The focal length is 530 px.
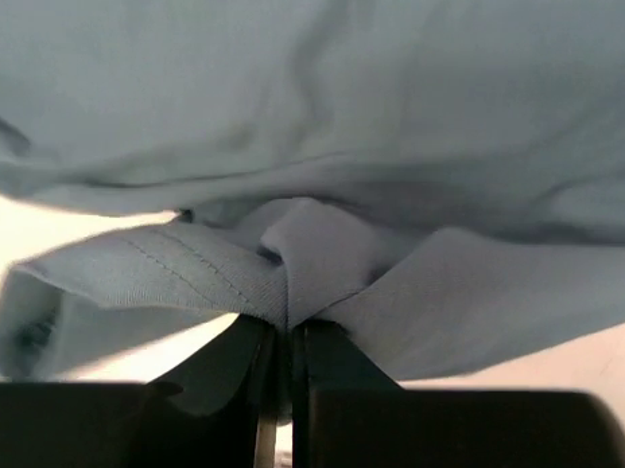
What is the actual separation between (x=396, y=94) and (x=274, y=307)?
0.14 meters

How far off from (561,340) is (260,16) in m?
0.20

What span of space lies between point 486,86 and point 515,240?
2.78 inches

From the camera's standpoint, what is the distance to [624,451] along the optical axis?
0.03 metres

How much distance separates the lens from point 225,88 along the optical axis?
9.61 inches

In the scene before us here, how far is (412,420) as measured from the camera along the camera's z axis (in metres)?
0.03

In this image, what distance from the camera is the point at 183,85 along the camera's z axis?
0.817 ft

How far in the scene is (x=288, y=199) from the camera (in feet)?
0.85

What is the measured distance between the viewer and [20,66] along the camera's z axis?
0.27 meters

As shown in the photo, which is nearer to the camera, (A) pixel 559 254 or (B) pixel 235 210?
(A) pixel 559 254

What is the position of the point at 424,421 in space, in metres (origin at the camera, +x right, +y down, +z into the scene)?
(0.007, 0.012, 0.032)

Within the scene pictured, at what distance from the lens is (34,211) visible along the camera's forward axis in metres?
0.31

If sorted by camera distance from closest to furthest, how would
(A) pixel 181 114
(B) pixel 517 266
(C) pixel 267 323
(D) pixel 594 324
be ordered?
(C) pixel 267 323
(B) pixel 517 266
(D) pixel 594 324
(A) pixel 181 114

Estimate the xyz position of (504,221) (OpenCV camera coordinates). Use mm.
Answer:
(88, -6, 241)

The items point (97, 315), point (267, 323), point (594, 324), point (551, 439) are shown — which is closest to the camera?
point (551, 439)

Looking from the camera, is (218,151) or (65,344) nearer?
(65,344)

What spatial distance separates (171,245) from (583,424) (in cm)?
11.8

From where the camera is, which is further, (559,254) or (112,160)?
(112,160)

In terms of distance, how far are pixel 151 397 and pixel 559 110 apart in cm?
22.5

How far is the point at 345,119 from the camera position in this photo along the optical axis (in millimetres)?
240

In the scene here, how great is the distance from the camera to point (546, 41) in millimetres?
211

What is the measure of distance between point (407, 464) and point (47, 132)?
293mm

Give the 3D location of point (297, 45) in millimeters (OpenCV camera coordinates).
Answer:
(-7, -82, 229)
